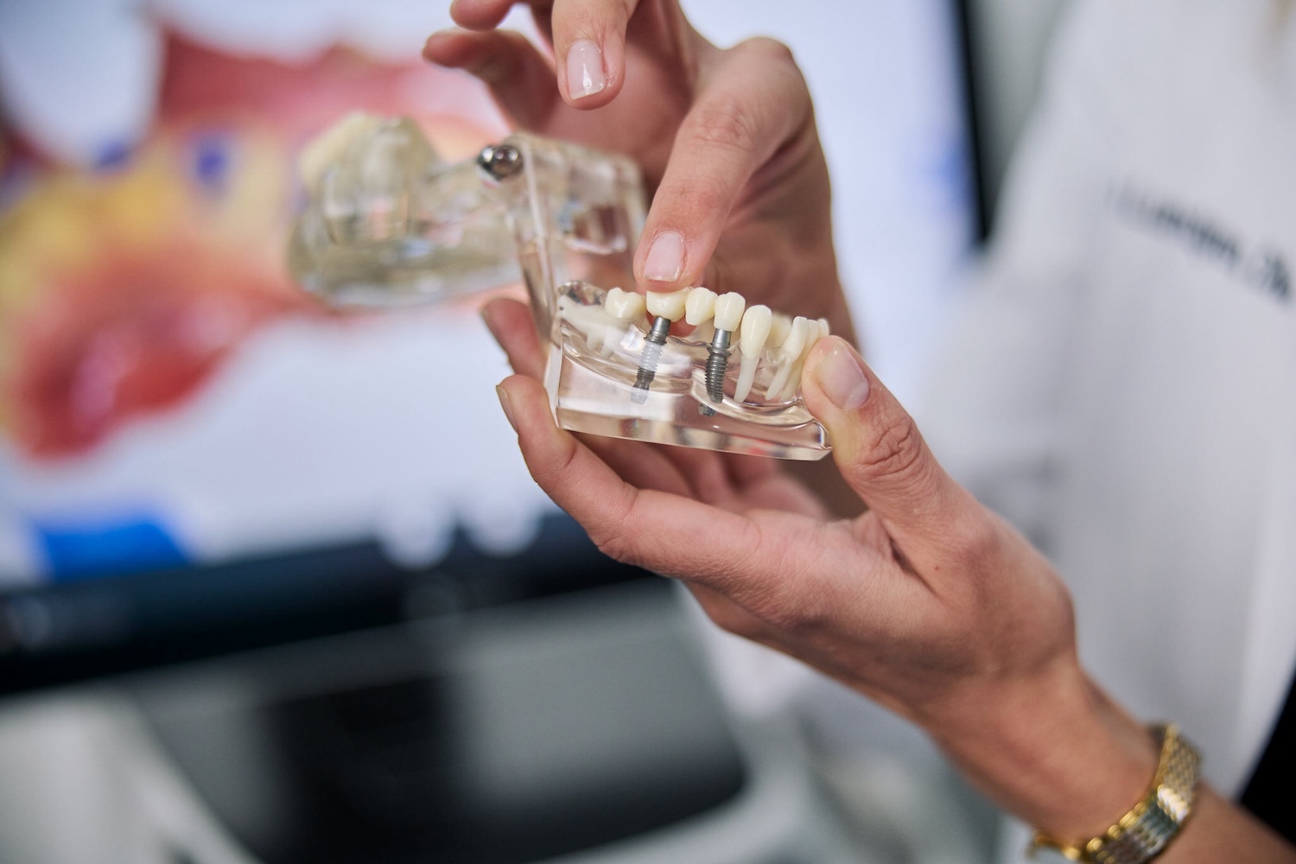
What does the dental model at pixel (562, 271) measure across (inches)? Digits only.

2.5

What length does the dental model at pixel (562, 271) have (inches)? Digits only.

5.8

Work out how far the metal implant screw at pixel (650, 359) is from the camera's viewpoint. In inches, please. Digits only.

12.4

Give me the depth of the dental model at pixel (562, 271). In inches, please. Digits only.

13.7

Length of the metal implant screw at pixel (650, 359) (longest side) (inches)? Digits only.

0.8

